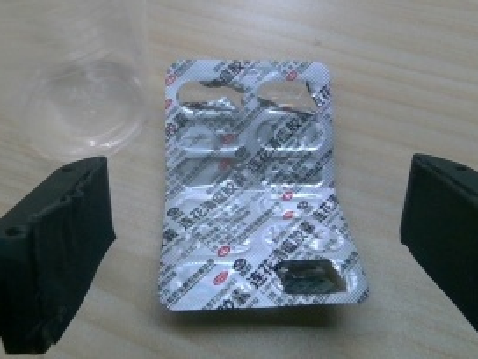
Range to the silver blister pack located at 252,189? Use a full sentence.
The camera is separated from the silver blister pack located at 252,189 by 12.2 cm.

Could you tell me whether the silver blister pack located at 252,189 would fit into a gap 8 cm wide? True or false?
true

